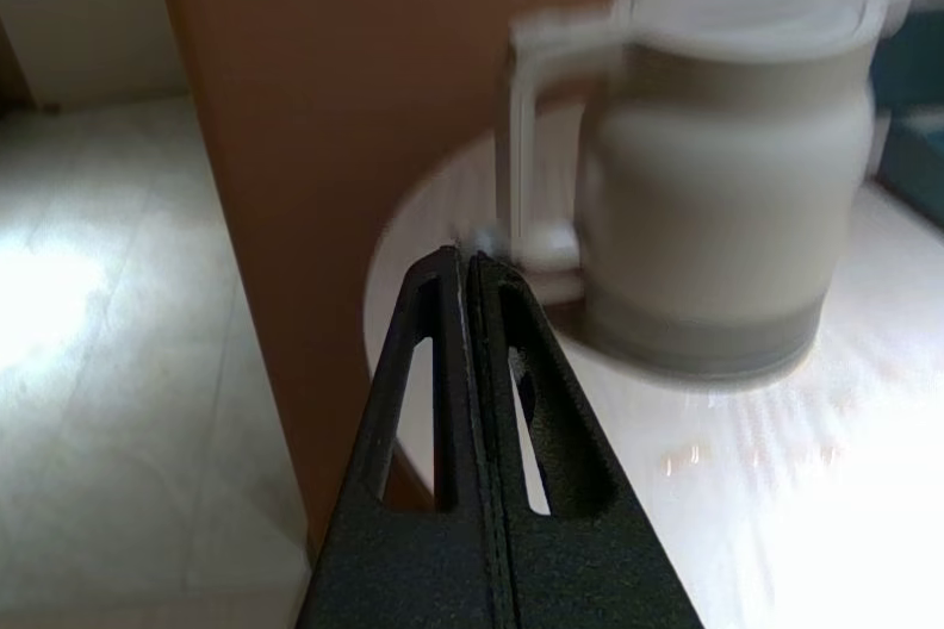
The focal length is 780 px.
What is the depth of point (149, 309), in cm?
137.2
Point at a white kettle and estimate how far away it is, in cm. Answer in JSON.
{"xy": [730, 43], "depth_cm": 32.2}
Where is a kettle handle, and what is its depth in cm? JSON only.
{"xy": [565, 43], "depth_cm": 34.8}
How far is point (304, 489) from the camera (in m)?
1.00
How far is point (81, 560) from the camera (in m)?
1.00
